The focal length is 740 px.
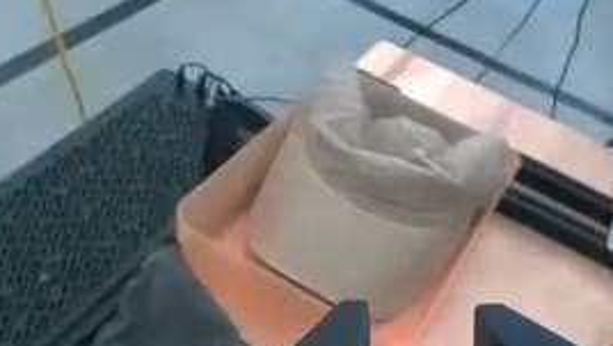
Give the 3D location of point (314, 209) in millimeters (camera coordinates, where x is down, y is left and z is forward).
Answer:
(28, -7, 555)

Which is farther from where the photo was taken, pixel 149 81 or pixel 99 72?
pixel 99 72

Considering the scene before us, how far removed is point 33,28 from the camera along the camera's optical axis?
2.24m

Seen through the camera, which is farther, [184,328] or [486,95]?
[486,95]

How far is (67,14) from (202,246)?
2.03 metres

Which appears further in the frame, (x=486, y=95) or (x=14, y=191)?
(x=14, y=191)

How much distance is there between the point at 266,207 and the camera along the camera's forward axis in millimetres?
578

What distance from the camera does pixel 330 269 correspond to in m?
0.53

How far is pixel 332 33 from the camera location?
2.53m

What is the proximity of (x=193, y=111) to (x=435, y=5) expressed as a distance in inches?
73.36

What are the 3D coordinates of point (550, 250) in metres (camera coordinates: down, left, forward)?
(0.069, -0.216, 0.643)

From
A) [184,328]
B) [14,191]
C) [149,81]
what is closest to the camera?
[184,328]

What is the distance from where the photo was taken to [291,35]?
8.151 feet

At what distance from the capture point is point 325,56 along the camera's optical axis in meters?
2.42

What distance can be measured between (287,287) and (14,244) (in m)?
0.53

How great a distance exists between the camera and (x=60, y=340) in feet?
1.57

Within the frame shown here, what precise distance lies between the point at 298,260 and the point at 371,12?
7.388 ft

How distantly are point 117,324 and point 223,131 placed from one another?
0.778 ft

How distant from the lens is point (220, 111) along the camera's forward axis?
68.4 cm

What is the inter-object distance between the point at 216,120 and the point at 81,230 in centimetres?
33.3

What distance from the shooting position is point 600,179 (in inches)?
28.47

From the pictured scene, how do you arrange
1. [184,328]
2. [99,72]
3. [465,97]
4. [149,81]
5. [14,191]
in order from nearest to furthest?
[184,328], [465,97], [14,191], [149,81], [99,72]

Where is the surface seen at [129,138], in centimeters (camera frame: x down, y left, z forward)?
(-4.8, 25.2, 107.4)
